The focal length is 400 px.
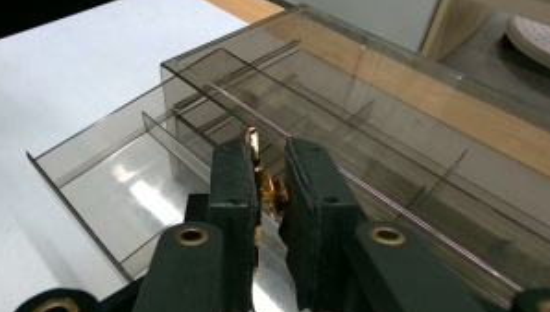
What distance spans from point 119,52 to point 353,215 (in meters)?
0.410

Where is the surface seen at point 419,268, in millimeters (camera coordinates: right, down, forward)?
(22, 17, 63)

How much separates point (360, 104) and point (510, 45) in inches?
69.04

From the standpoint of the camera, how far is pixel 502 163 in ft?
0.851

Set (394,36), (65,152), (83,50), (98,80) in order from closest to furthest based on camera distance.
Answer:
(65,152) < (98,80) < (83,50) < (394,36)

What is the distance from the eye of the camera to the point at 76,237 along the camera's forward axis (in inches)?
10.30

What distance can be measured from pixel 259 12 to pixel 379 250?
526mm

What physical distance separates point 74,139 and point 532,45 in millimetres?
1774

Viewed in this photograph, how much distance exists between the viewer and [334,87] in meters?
0.315

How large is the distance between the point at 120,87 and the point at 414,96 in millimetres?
265

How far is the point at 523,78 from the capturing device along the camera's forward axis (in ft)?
5.215

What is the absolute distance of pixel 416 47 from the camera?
145.8 cm

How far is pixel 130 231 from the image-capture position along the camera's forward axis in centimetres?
26.9

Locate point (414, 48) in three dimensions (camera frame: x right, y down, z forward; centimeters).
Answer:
(48.7, -38.0, 146.3)

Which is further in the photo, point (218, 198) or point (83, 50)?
point (83, 50)

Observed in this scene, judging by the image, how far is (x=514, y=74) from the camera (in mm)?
1598

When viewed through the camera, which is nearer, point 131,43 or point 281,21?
point 281,21

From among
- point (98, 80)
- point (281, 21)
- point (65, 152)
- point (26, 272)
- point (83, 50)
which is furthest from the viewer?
point (83, 50)

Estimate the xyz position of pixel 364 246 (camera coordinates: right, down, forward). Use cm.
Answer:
(1.4, 1.5, 6.8)

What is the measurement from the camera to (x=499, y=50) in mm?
1713

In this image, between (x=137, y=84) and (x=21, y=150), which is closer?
(x=21, y=150)

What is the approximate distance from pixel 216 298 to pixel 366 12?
1.566m

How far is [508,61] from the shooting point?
5.464 feet
